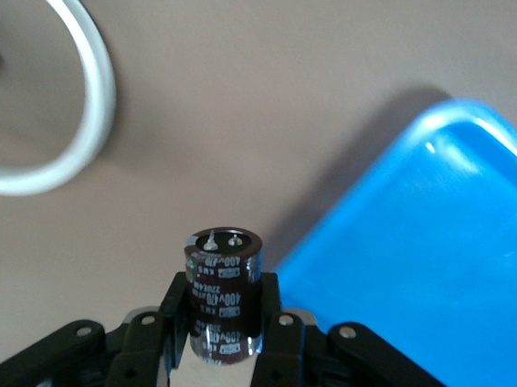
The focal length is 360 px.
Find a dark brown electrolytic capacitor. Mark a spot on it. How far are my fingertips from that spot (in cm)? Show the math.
Where the fingertips would meet: at (225, 305), depth: about 16.4 cm
Dark brown electrolytic capacitor: at (223, 255), depth: about 13.2 cm
Ahead = object depth - fingertip depth = 13.2 - 16.4 = -3.2 cm
Right of the fingertips: about 0.1 cm
Down from the fingertips: about -3.1 cm
Distance = sqrt(ahead^2 + right^2 + down^2) = sqrt((-3.2)^2 + 0.1^2 + (-3.1)^2) = 4.5 cm
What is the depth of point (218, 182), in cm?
28.4
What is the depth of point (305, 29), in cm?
24.2
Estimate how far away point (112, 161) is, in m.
0.279
